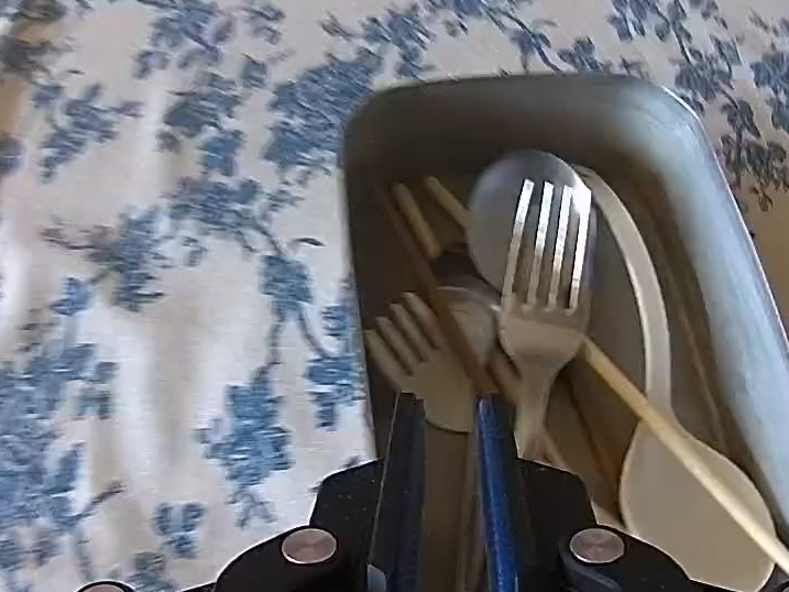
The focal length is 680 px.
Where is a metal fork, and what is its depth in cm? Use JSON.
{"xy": [549, 260], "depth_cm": 21.9}
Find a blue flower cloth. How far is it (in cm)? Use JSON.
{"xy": [47, 340], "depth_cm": 21.7}
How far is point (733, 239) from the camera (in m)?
0.201
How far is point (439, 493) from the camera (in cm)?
20.0
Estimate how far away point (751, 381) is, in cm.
19.9
